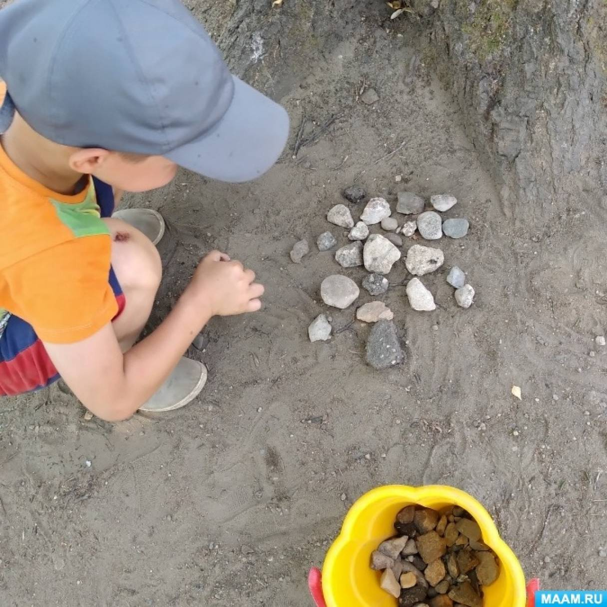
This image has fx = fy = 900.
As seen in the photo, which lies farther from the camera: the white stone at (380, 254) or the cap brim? The white stone
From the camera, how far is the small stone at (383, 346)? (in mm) 1040 mm
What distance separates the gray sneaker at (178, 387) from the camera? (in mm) 1067 mm
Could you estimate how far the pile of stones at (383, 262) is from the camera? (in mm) 1072 mm
